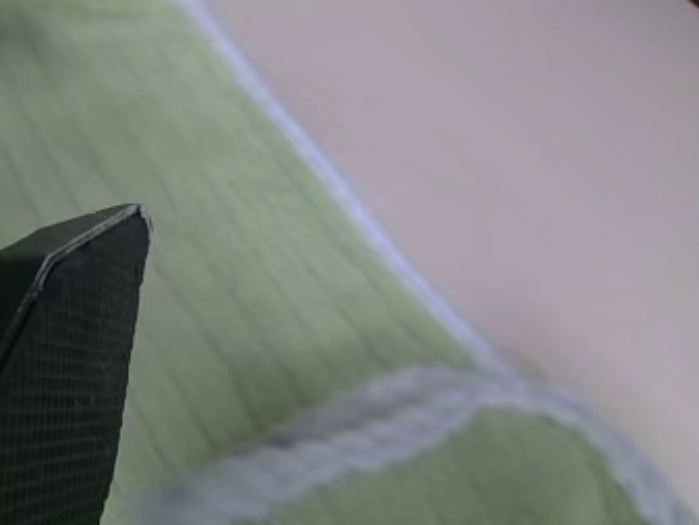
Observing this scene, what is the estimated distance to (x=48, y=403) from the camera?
0.073 metres

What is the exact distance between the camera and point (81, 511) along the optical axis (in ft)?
0.263

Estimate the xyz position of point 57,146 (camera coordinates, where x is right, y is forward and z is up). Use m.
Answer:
(-0.083, 0.231, 0.033)

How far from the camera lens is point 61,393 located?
0.247 feet

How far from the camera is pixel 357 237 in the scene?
0.798 feet

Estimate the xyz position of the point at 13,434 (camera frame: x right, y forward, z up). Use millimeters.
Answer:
(-27, 66, -14)

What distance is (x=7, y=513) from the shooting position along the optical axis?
0.065 meters

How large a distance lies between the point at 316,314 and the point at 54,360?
145 millimetres

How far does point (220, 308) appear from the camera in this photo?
0.211 m

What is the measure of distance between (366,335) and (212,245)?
0.159 feet

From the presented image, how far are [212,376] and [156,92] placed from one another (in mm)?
105

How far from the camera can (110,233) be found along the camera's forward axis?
0.299ft

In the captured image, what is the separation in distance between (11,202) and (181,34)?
0.096 meters

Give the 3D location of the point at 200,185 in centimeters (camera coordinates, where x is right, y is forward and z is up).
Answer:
(-4.3, 23.7, 2.3)

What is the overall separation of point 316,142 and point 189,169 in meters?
0.046

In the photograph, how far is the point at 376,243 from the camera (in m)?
0.243

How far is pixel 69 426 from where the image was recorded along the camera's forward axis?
0.077m

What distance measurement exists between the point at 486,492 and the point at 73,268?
0.127m
